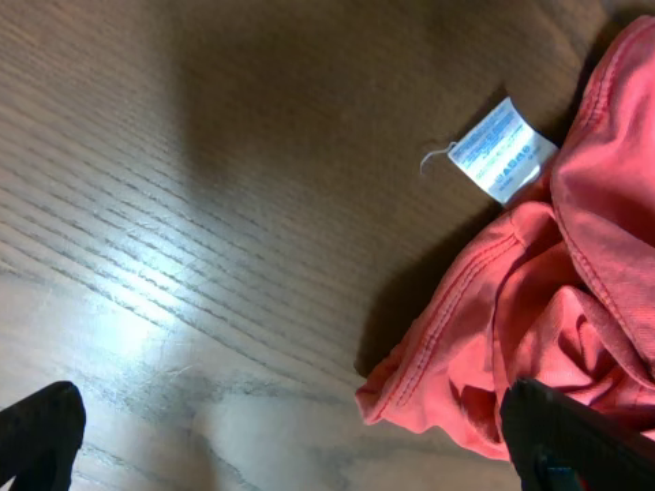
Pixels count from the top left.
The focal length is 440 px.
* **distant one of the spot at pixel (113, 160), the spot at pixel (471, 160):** the spot at pixel (471, 160)
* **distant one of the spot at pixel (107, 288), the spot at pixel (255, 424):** the spot at pixel (255, 424)
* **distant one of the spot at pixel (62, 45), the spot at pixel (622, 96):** the spot at pixel (622, 96)
